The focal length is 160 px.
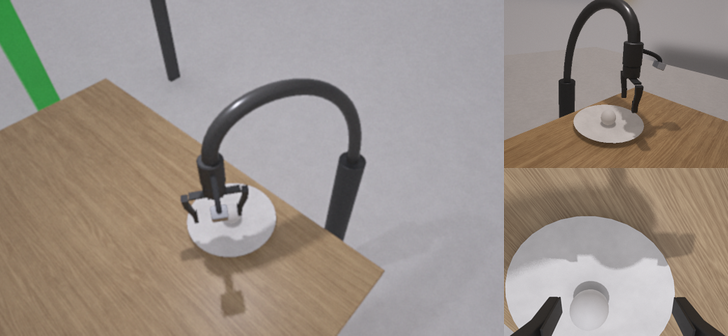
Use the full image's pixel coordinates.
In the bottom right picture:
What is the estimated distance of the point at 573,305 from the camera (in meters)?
0.213

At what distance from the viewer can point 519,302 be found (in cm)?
24.6

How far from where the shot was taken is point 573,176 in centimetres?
21.1

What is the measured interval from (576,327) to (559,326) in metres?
0.029

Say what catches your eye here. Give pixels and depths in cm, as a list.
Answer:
- ball [589,310]: 20.4 cm
- plate [595,266]: 24.2 cm

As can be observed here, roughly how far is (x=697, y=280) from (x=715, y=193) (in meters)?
0.134

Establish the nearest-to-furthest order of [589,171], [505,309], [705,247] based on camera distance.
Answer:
[589,171] → [705,247] → [505,309]

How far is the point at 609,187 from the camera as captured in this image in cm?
21.5

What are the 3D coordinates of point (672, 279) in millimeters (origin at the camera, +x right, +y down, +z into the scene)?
(84, 40, 234)

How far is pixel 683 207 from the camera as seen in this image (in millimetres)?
224

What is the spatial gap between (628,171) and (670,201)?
2.81 inches

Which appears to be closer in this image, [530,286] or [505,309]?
[530,286]

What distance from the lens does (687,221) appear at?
23.0cm

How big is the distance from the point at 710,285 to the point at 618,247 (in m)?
0.166

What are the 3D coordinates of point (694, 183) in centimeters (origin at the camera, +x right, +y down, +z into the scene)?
(10.8, -9.4, 21.5)

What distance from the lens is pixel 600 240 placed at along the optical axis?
225mm

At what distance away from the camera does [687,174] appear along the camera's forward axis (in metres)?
0.212

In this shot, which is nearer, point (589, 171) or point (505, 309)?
point (589, 171)
